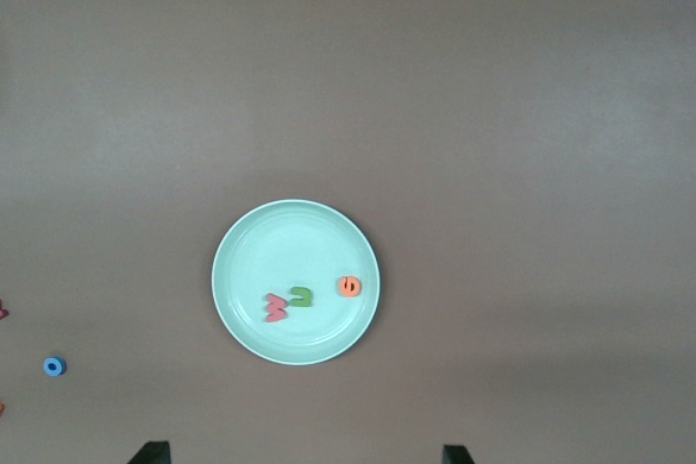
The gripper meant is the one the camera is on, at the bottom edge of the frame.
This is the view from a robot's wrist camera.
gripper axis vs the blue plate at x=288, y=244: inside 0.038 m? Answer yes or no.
No
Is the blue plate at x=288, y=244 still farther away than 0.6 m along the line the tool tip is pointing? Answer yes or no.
No
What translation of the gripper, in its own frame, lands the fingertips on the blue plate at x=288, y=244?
Left: 0.048 m, then up: 0.065 m, then forward: 0.399 m
